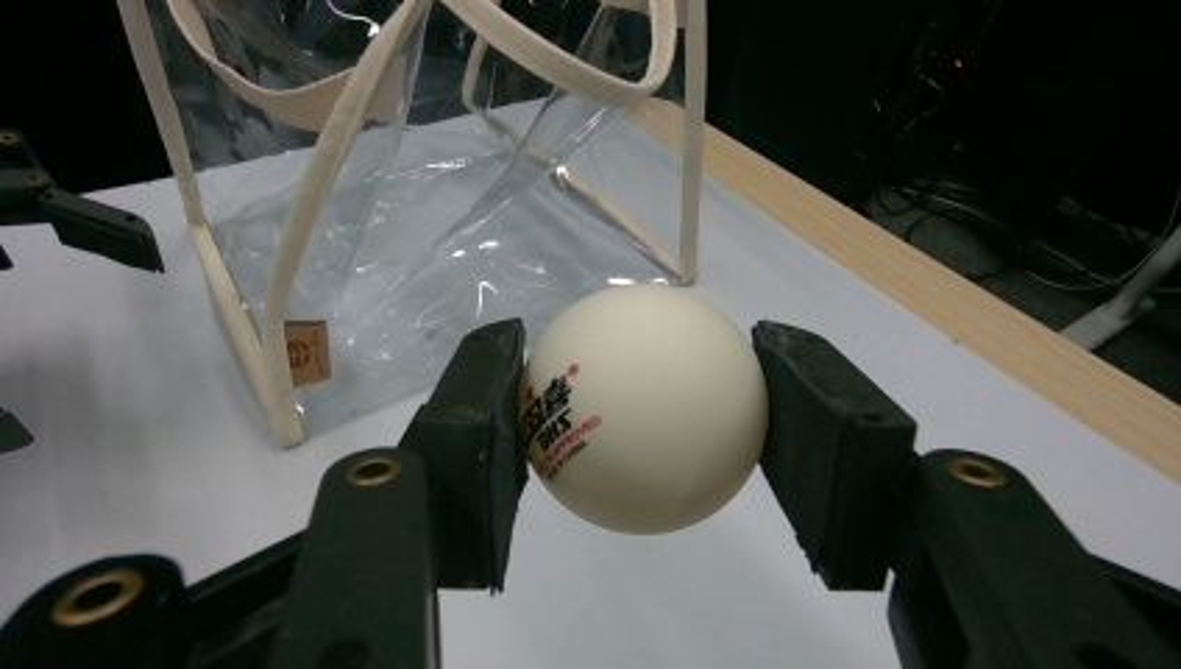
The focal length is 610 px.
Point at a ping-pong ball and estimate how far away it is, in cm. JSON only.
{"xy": [642, 405], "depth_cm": 8.2}
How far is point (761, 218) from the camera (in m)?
0.44
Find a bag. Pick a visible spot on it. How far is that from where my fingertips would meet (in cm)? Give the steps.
Where the fingertips would meet: pixel (637, 369), depth ≈ 11.2 cm
Bag: pixel (435, 151), depth ≈ 48.0 cm
Forward = object depth - fingertip depth = 48.0 - 11.2 = 36.8 cm
Right of the fingertips ≈ -13.1 cm
Down from the fingertips ≈ -15.1 cm
Straight-line distance = √(forward² + right² + down²) = √(36.8² + (-13.1)² + (-15.1)²) = 41.9 cm
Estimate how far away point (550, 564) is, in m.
0.24
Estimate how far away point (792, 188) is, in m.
0.51
